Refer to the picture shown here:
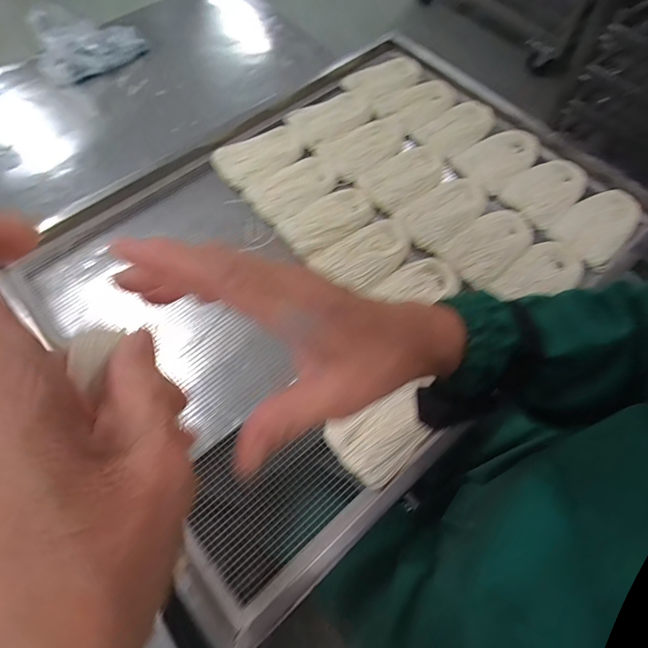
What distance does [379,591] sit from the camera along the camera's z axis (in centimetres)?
43.2

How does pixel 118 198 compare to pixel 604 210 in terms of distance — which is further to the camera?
pixel 118 198

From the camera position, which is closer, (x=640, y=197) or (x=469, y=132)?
(x=640, y=197)

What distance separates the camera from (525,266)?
0.559m

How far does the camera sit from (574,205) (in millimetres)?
614

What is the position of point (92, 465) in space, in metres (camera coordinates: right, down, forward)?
(-0.056, 0.034, 0.099)

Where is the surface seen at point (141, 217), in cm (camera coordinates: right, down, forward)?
(-28.2, -16.4, 64.6)

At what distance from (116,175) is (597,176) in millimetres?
787

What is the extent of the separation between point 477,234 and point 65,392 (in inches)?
22.96

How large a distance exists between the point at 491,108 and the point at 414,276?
1.247 ft

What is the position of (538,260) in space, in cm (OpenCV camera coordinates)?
(30.7, -9.0, 56.4)

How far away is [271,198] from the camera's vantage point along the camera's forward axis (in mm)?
619

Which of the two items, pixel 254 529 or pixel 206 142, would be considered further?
pixel 206 142

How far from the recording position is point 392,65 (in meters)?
0.773

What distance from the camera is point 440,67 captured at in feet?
2.462

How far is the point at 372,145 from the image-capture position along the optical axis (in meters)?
0.668

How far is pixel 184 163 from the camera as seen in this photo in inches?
27.18

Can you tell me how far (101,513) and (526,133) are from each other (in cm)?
78.5

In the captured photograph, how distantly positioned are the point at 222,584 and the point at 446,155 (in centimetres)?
67.5

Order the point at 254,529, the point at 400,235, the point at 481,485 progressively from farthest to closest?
the point at 400,235, the point at 254,529, the point at 481,485

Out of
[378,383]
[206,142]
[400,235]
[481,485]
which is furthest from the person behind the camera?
[206,142]

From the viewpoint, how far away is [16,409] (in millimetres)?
93
